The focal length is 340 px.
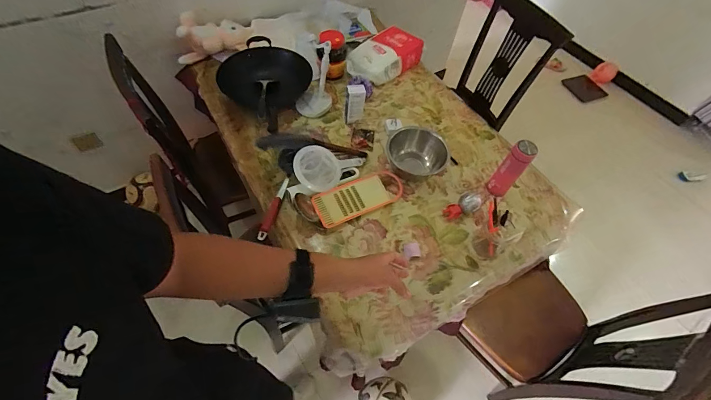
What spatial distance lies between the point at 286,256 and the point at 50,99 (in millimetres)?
1378

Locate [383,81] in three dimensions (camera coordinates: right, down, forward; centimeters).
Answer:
(10.7, -44.4, 127.9)

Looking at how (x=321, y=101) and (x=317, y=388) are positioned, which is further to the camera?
(x=317, y=388)

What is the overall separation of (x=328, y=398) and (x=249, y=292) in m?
1.02

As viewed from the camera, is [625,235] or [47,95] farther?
[625,235]

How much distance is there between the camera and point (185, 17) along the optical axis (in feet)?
4.38

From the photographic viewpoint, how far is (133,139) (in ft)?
4.89

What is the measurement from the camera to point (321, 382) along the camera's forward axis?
131.6cm

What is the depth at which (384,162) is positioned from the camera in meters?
1.08

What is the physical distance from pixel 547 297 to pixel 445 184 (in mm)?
571

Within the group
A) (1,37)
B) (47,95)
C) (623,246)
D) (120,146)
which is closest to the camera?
(1,37)

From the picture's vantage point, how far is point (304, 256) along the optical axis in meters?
0.52

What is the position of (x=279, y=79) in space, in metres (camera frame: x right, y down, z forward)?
(-0.271, -0.431, 1.220)

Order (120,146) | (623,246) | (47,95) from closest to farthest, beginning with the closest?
(47,95)
(120,146)
(623,246)

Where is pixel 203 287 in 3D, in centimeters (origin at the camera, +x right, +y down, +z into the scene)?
(-20.6, 11.9, 46.3)

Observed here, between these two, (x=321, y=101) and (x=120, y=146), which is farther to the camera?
(x=120, y=146)

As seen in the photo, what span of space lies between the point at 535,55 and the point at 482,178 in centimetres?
70.7

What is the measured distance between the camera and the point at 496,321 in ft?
3.68

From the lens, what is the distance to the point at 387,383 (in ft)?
3.90

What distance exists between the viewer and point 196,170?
135.8 cm

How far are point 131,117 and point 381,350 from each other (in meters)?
1.37

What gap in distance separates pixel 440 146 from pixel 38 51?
1385 millimetres

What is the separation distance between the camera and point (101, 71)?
126.8 cm
